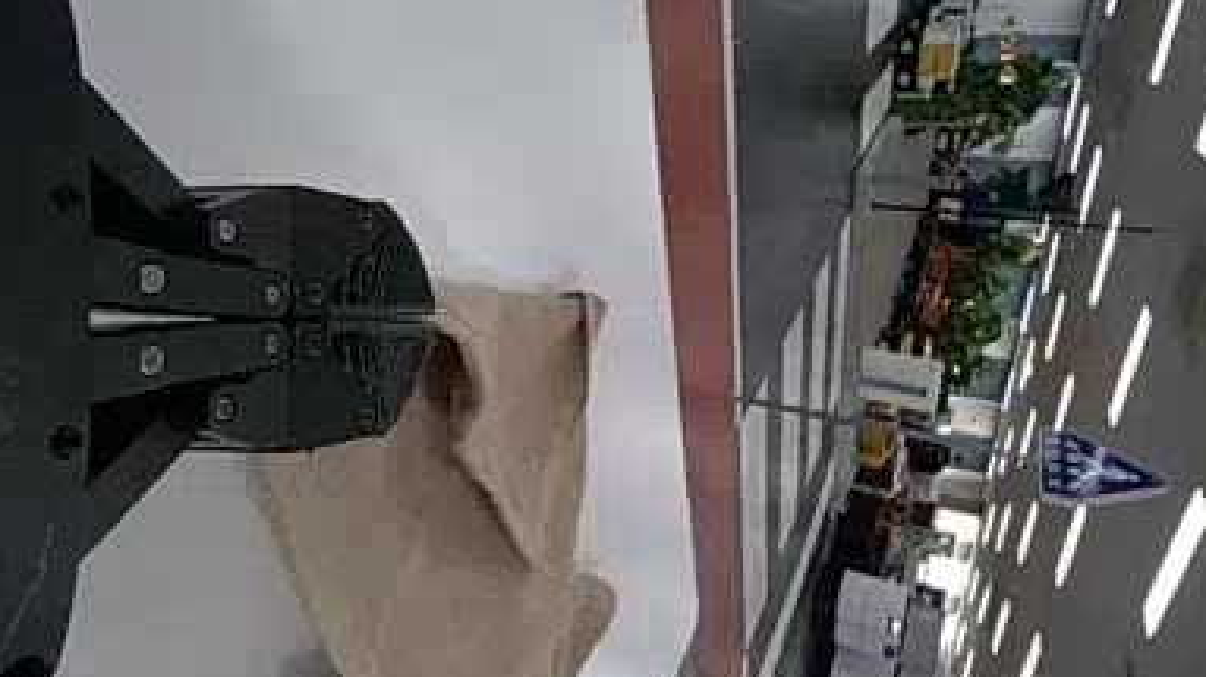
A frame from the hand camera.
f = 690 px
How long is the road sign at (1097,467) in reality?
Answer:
43.1 centimeters
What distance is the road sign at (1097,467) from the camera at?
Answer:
301.2 centimeters
